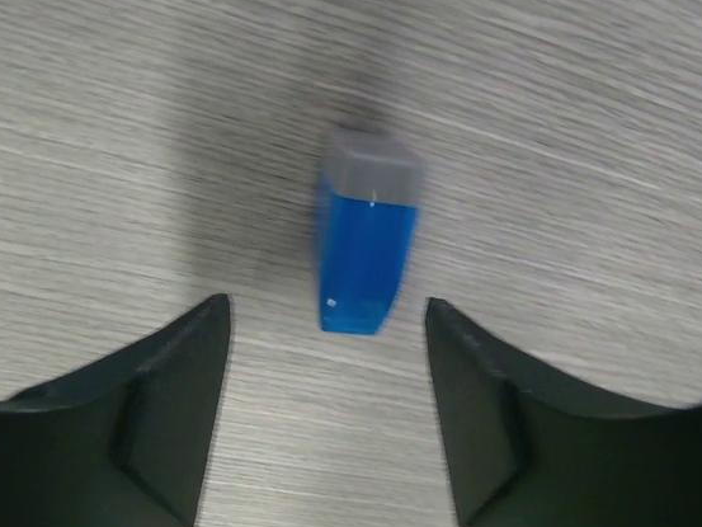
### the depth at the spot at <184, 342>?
10.4 centimeters.

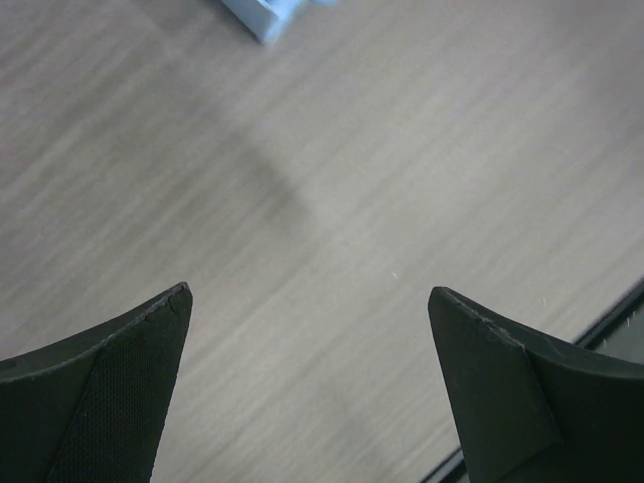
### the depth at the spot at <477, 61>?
26.7 centimeters.

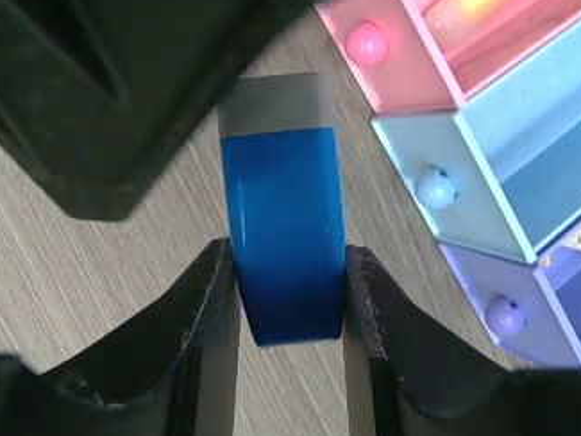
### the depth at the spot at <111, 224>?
31.0 centimeters.

